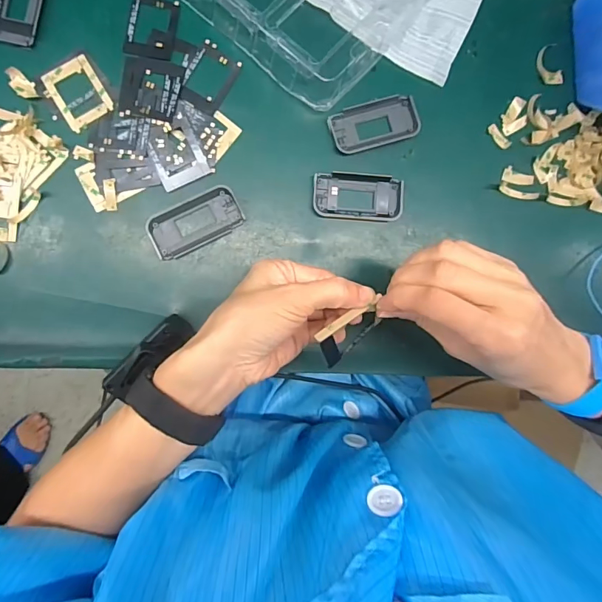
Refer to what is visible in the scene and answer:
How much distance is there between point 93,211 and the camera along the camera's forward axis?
0.33 metres

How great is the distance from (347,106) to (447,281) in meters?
0.19

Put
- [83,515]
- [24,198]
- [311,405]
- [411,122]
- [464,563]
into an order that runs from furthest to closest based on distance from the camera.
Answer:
[311,405]
[411,122]
[24,198]
[83,515]
[464,563]

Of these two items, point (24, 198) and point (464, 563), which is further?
point (24, 198)

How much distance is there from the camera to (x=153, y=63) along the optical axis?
33.2 centimetres

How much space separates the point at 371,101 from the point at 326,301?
195 mm

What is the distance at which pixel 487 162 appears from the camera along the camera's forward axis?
0.39 metres

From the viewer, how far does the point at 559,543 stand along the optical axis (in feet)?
0.94

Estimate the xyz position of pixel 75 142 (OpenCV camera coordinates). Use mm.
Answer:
(-183, -129, 326)

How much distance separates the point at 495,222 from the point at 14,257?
0.41 meters

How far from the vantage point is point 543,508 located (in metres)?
0.31

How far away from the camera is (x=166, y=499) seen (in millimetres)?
278

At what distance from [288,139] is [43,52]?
21.2 cm

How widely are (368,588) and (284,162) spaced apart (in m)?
0.29

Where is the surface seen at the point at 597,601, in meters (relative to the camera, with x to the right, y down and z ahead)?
(0.147, 0.147, 0.249)

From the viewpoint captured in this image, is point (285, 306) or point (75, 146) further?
point (75, 146)

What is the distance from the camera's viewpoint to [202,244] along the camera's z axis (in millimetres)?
350

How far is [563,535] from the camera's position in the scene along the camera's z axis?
294 mm

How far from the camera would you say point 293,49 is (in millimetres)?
329

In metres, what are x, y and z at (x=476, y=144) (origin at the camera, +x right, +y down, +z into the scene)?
(0.155, -0.142, 0.384)

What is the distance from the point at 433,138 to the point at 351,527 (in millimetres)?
305

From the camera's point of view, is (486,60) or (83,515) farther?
(486,60)

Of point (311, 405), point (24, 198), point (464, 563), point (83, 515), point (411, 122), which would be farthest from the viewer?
point (311, 405)
